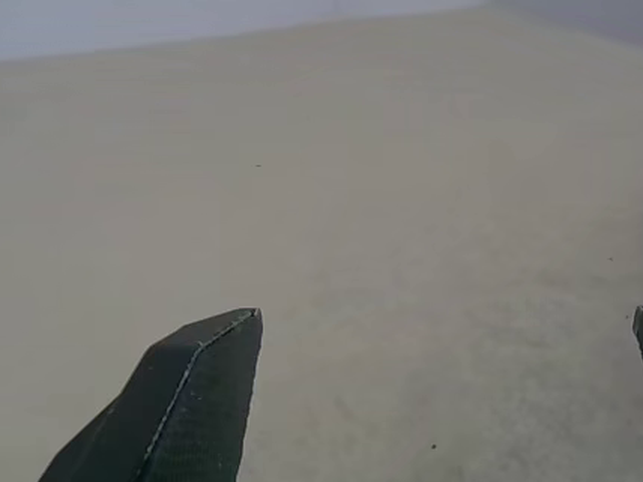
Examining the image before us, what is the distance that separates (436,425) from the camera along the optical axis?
182 millimetres

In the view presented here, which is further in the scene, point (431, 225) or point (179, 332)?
point (431, 225)

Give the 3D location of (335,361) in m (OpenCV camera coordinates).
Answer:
(0.005, 0.043, 0.208)

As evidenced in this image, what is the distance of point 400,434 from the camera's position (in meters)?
0.179

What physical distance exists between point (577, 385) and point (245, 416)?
0.472ft

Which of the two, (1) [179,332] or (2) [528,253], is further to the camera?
(2) [528,253]

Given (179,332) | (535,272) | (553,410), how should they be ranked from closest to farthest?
(179,332) → (553,410) → (535,272)

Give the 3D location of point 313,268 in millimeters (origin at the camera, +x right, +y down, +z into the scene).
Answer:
(-3, 12, 256)

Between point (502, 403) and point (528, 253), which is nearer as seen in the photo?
point (502, 403)

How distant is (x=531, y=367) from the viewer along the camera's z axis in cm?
20.2

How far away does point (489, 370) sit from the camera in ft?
0.664

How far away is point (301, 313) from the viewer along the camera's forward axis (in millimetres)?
230

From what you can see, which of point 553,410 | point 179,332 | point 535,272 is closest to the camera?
point 179,332

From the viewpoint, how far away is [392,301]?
0.773 feet

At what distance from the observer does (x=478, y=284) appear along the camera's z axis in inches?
9.65

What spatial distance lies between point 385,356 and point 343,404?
0.087 feet

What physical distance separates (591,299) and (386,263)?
0.088 meters

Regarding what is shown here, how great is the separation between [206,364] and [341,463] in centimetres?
10.8

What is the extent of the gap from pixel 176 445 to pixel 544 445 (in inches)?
5.62

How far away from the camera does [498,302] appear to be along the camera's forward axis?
0.235 meters

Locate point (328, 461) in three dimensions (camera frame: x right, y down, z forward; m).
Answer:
(0.002, 0.066, 0.172)

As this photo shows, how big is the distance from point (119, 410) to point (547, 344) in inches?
7.11

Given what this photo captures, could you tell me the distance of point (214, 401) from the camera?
0.080 meters
